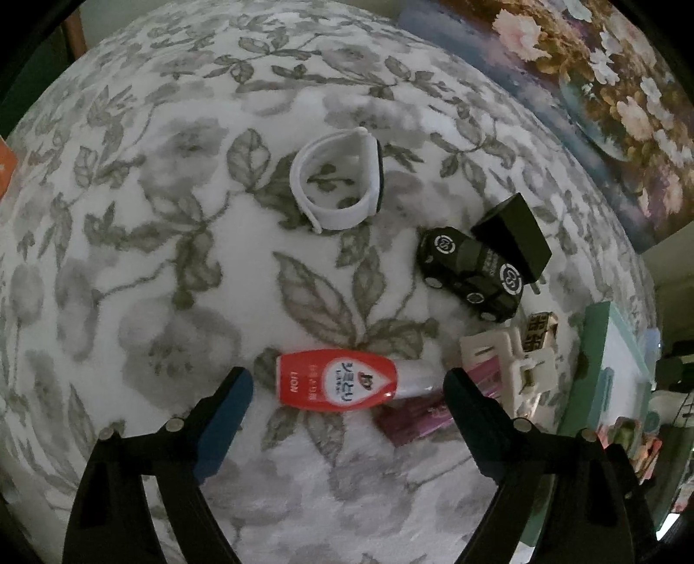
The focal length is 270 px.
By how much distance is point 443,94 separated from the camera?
18.7 centimetres

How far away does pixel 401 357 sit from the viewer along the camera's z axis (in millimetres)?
132

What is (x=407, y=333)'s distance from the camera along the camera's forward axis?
0.135 metres

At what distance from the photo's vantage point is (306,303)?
0.417 ft

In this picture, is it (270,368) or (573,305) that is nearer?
(270,368)

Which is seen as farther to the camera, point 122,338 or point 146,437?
point 122,338

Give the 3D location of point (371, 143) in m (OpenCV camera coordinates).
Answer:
(0.013, -0.077, 0.118)

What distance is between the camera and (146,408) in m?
0.098

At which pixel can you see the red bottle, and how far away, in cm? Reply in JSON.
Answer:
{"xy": [336, 385], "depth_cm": 10.5}

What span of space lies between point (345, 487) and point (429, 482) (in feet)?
0.167

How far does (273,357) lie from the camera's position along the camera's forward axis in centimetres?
11.9

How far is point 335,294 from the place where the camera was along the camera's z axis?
5.15 inches

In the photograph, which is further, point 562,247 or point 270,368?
point 562,247

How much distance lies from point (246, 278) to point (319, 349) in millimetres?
49

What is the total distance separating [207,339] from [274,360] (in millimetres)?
34

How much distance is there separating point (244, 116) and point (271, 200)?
71 mm

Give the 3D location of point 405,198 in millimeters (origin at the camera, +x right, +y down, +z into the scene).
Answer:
(36, -60, 151)

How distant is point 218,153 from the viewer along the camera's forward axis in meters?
0.130

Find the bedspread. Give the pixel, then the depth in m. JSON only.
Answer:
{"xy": [173, 269], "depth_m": 0.115}
